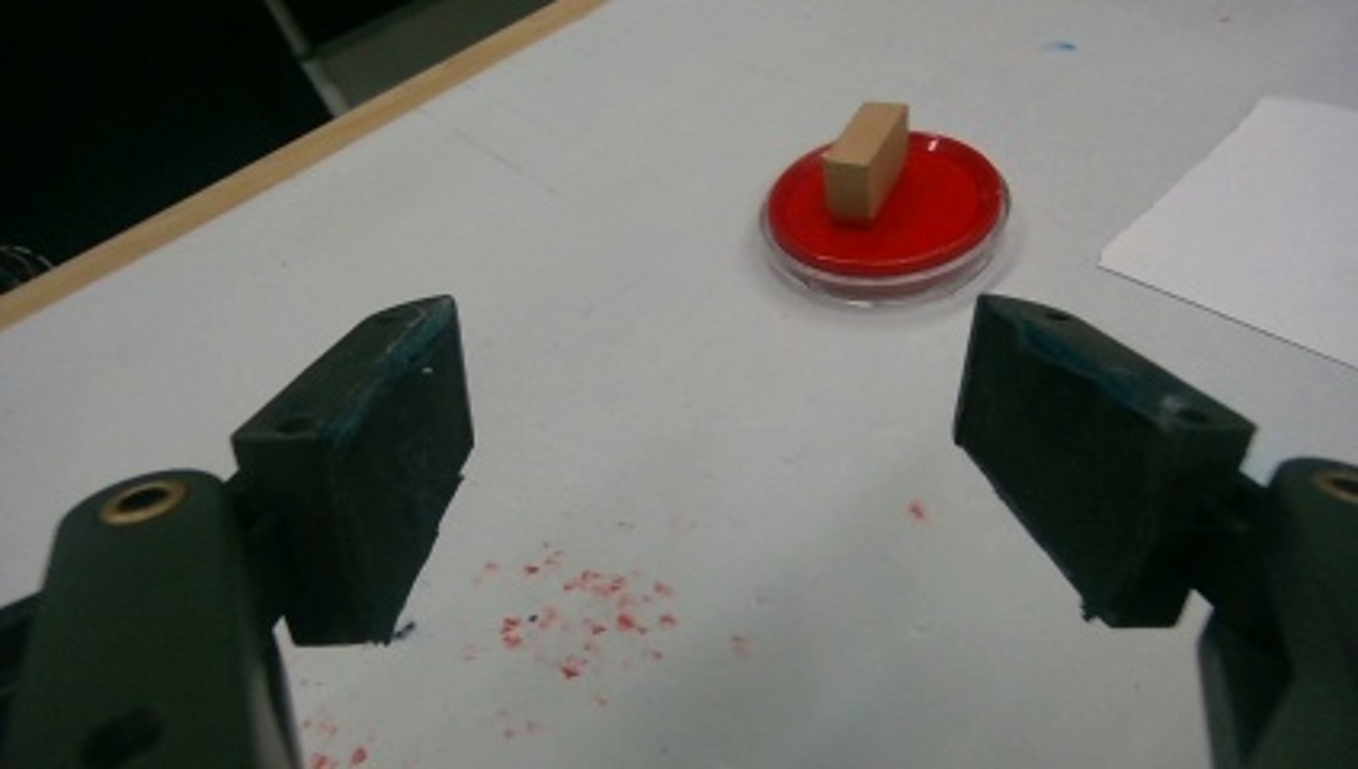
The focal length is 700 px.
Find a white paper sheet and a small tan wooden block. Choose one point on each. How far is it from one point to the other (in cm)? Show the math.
White paper sheet: pixel (1241, 245), depth ≈ 20.1 cm
Small tan wooden block: pixel (866, 158), depth ≈ 20.5 cm
Offset in the image plane ≈ 11.2 cm
Depth offset = 20.5 − 20.1 = 0.4 cm
Distance = √(offset in the image plane² + depth offset²) = √(11.2² + 0.4²) = 11.2 cm
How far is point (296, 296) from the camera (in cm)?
29.1
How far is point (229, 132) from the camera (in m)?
1.511
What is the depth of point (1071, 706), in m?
0.136
